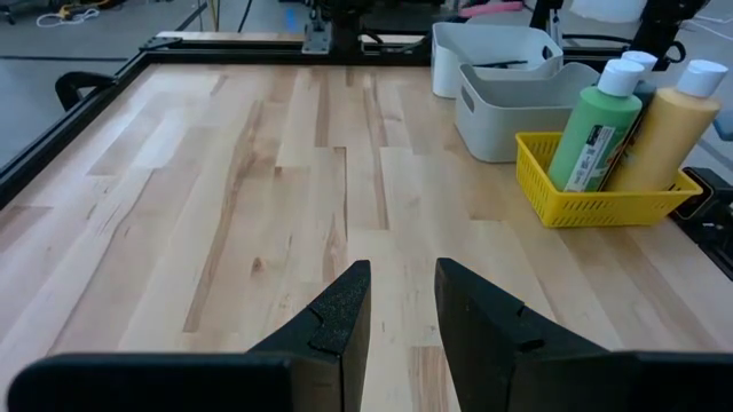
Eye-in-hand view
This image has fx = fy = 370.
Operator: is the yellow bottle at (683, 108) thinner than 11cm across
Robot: yep
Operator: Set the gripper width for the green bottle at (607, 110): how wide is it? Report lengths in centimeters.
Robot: 4.8cm
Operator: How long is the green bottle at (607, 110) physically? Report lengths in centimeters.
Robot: 12.2cm
